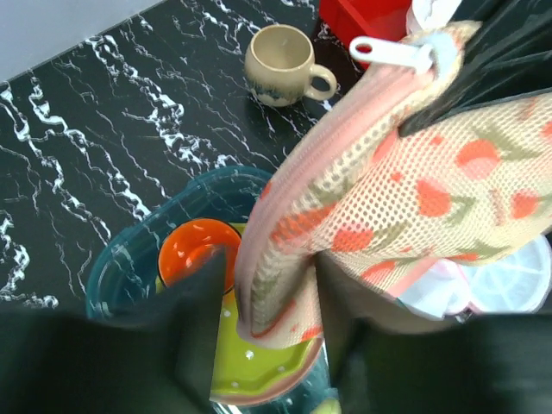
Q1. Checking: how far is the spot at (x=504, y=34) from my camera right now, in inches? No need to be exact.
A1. The depth is 4 inches.

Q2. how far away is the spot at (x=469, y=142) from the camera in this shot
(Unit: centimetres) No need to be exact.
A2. About 15 centimetres.

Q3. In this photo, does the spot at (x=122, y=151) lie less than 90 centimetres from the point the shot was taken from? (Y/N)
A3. Y

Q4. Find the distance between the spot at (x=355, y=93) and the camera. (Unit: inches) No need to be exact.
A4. That's 4 inches.

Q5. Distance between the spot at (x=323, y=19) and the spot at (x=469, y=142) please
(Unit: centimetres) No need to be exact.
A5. About 54 centimetres apart.

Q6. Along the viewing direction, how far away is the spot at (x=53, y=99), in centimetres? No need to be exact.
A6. About 50 centimetres.

